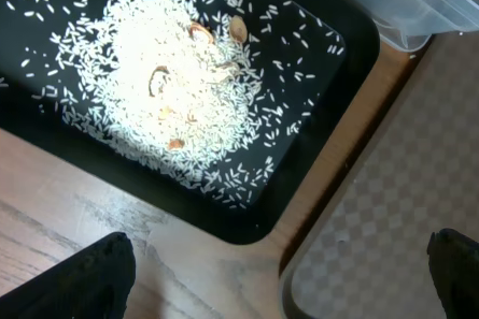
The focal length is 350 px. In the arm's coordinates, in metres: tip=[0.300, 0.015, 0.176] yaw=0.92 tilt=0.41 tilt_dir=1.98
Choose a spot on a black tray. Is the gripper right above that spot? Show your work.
Black tray: at (239, 226)
Where the gripper would land: (230, 145)
Error right in the image: about 0.006 m
Error up in the image: about -0.061 m
Image right, in the arm's axes = (cos(yaw), sin(yaw)) = (cos(0.92), sin(0.92)) = (0.606, 0.796)
Image up, in the arm's axes = (-sin(yaw), cos(yaw)) = (-0.796, 0.606)
Move = error right * image right + error up * image up = 0.006 * (0.606, 0.796) + (-0.061) * (-0.796, 0.606) = (0.052, -0.032) m
New position = tip + move = (0.300, 0.015) + (0.052, -0.032) = (0.352, -0.017) m
Distance to move = sqrt(0.052^2 + (-0.032)^2) = 0.061 m
Lined up (within 0.02 m)? 0.061 >= 0.02, so no
